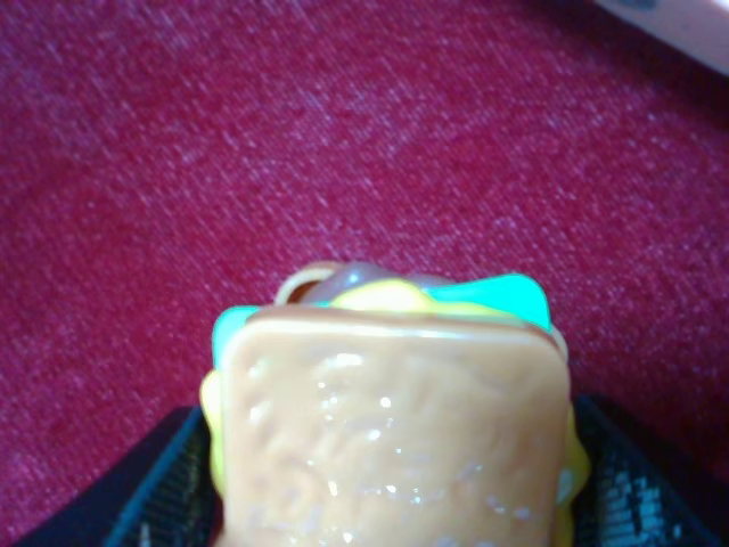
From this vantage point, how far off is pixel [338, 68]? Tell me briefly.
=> About 11.3 centimetres from the camera.
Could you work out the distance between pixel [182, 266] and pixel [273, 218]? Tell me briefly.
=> Best guess: 1.9 centimetres.
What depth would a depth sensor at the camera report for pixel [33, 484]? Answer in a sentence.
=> It's about 13.6 centimetres away.
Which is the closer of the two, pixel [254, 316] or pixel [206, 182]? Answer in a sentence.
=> It's pixel [254, 316].
